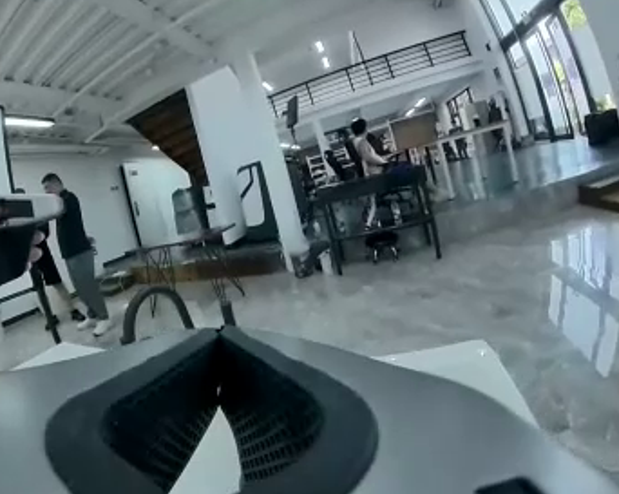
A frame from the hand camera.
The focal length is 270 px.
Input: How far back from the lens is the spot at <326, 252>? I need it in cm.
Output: 297
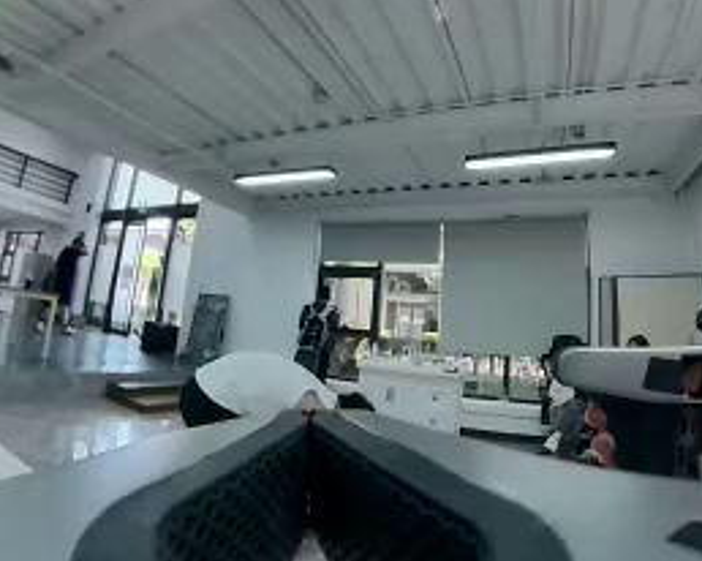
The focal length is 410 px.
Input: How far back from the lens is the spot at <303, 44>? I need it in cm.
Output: 241
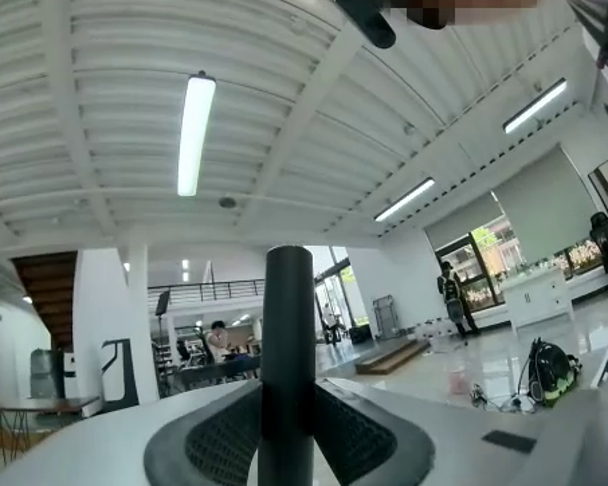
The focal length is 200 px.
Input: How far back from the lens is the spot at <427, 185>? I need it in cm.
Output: 293
